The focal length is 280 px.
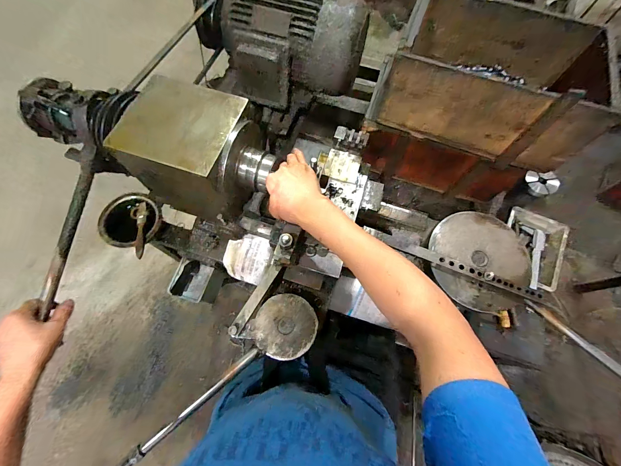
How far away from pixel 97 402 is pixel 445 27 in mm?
1740

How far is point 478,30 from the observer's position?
585 mm

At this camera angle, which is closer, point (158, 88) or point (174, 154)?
point (174, 154)

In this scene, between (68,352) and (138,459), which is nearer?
(138,459)

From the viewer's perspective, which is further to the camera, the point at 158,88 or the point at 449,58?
the point at 449,58

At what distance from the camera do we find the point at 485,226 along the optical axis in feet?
1.777

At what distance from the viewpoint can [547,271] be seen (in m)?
0.647

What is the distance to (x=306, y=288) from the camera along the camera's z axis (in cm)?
49.2

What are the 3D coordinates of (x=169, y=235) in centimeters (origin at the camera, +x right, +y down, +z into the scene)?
(-34.9, 0.5, 69.4)

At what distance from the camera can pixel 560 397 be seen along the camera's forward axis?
1.180 m

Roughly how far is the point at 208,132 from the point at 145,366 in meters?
1.242

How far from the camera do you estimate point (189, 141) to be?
1.395ft

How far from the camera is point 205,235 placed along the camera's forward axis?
689 millimetres

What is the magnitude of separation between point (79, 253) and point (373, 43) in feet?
5.318

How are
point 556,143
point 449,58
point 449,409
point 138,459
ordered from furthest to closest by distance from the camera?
point 449,58 > point 556,143 > point 138,459 > point 449,409

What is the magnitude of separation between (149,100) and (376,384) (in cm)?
67.2

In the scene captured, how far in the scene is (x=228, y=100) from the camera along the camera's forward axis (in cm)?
44.5

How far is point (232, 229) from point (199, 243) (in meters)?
0.177

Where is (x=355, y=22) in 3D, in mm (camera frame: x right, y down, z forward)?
(88, -413, 549)

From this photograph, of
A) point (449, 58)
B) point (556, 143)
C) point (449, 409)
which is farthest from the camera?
point (449, 58)

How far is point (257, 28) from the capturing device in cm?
58.2

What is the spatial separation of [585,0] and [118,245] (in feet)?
8.811

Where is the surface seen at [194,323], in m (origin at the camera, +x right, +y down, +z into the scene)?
(-0.540, 0.420, 1.300)
